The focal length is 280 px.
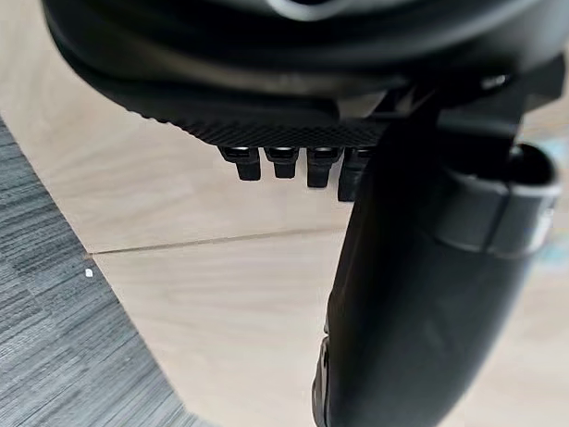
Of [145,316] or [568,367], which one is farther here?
[145,316]

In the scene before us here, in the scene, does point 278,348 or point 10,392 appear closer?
point 278,348

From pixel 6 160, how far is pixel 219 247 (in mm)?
472

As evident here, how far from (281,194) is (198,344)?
1.187ft

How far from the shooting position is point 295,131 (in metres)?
0.07

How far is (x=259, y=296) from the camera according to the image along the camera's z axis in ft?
1.04

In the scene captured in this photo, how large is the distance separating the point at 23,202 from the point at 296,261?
54.8 centimetres

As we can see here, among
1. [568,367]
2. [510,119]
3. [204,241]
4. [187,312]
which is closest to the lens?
[510,119]

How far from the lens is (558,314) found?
0.17 meters

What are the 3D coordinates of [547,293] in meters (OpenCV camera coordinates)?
(0.175, 0.053, 0.171)

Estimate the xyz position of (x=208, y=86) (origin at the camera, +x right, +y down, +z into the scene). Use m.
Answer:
(-0.015, -0.025, 0.056)

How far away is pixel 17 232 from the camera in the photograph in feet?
1.66

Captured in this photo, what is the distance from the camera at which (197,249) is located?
0.34m

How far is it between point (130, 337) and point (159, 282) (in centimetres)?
29.5

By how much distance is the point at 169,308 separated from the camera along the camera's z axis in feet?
1.54

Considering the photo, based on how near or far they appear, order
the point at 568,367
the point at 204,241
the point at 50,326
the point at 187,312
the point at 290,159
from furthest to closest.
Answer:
the point at 50,326
the point at 187,312
the point at 204,241
the point at 568,367
the point at 290,159

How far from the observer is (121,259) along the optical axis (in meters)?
0.49

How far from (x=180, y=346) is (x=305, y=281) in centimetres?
38.7

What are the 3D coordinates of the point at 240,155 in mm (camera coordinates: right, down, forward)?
(-22, -30, 143)

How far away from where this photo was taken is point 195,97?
0.06 metres

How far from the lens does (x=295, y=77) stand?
0.05 m

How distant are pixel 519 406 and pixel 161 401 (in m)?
0.74

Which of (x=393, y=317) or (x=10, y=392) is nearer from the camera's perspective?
(x=393, y=317)
